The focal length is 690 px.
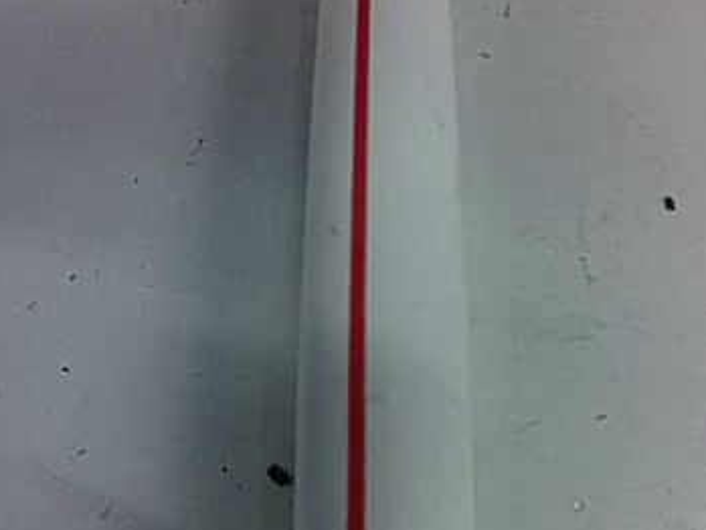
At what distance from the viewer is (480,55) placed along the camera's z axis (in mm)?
135

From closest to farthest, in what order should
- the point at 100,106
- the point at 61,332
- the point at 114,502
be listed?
the point at 114,502
the point at 61,332
the point at 100,106

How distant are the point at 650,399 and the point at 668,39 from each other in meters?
0.073

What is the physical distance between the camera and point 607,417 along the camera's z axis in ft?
0.324

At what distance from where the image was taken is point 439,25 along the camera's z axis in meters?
0.135

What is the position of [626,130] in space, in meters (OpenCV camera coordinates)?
(0.049, -0.025, 0.118)

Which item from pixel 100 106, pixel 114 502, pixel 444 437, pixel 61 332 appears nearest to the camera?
pixel 444 437

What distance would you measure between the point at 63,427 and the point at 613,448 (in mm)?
106

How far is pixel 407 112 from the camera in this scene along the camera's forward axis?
0.400ft

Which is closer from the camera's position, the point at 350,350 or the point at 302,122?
the point at 350,350

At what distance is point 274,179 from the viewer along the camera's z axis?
138 mm

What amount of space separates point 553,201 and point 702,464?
0.051m

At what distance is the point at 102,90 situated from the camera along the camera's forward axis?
17.1 centimetres

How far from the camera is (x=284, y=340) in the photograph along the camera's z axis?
0.122 metres

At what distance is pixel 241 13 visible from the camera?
164mm

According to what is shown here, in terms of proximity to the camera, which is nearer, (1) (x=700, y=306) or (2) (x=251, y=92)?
(1) (x=700, y=306)

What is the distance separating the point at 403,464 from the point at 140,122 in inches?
4.25

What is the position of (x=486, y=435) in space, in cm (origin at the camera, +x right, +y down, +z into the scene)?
(2.1, 2.7, 10.4)

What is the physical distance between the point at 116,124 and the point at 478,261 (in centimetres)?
9.8

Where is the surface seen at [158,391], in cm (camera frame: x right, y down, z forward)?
(-3.7, 2.4, 12.7)

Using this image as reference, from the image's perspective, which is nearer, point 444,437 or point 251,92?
point 444,437

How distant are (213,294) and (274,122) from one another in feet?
0.130

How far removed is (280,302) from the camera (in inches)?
4.96
